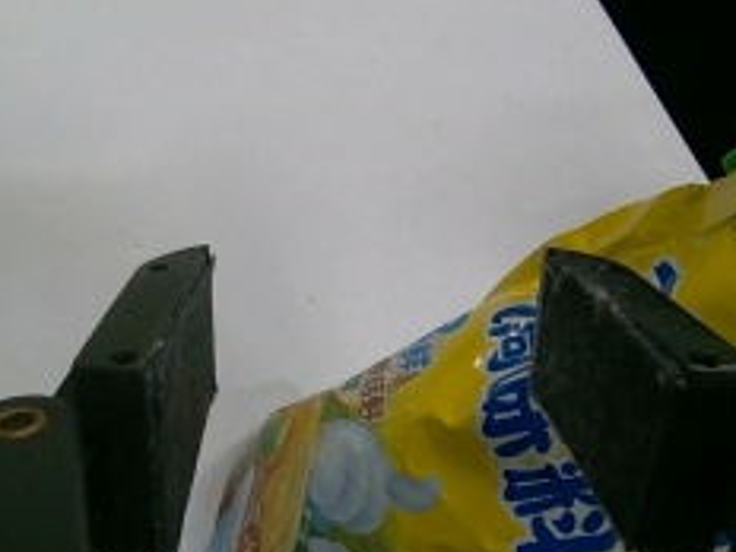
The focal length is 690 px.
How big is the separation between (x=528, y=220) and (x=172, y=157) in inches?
8.69

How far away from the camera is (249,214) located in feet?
0.929

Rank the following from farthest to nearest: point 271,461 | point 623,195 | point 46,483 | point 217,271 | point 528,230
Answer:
1. point 623,195
2. point 528,230
3. point 217,271
4. point 271,461
5. point 46,483

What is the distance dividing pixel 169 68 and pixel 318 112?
0.077 metres

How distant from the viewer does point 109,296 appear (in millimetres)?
229

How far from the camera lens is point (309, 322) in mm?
278

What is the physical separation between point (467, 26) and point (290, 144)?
209 millimetres

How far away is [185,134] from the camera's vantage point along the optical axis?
280 mm

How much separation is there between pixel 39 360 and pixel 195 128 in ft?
0.401

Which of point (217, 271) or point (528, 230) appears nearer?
point (217, 271)

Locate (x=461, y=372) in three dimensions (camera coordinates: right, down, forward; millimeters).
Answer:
(21, 22, 160)

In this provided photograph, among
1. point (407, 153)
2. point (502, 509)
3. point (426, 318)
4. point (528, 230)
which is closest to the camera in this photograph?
point (502, 509)

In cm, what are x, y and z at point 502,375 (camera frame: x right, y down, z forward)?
(2.9, 2.2, 15.3)

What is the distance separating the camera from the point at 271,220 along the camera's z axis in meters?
0.289

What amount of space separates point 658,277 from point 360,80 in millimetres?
253

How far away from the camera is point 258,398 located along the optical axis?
9.79 inches

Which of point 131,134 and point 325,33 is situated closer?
point 131,134

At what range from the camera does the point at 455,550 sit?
148 mm

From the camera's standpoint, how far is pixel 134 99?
27.2cm

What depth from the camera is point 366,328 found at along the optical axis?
0.975 ft

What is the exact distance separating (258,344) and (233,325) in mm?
12

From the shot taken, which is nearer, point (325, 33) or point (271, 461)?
point (271, 461)

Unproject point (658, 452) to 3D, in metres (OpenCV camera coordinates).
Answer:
(0.031, 0.019, 0.077)
